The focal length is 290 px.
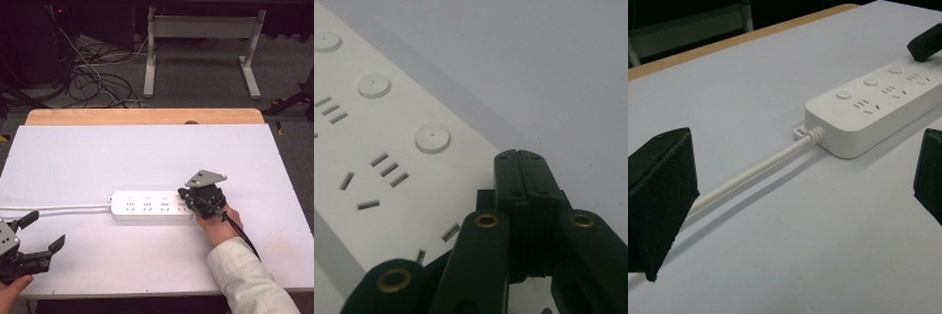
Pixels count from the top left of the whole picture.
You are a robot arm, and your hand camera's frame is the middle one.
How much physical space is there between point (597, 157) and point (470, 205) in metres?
0.093

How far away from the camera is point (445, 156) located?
11.7 centimetres

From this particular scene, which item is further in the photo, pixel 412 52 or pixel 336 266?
pixel 412 52

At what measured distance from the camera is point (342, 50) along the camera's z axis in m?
0.149

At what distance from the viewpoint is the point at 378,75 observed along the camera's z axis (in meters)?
0.138

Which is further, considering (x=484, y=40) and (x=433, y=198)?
(x=484, y=40)

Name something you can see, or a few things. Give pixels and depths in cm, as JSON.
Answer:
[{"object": "strip", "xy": [331, 138], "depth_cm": 11.9}]

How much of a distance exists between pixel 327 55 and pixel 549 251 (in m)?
0.140

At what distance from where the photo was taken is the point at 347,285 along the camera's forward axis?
4.67 inches

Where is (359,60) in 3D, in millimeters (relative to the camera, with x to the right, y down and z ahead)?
(-56, -48, 145)

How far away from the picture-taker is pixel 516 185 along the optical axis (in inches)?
3.03

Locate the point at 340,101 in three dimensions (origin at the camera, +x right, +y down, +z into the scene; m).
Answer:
(-0.058, -0.025, 0.130)

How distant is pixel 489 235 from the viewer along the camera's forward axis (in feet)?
0.211

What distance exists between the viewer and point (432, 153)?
117mm

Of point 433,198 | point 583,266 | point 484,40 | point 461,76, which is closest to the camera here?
point 583,266

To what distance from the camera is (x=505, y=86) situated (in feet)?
0.613

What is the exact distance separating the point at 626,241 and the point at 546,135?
70 mm

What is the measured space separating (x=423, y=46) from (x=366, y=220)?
0.470 feet
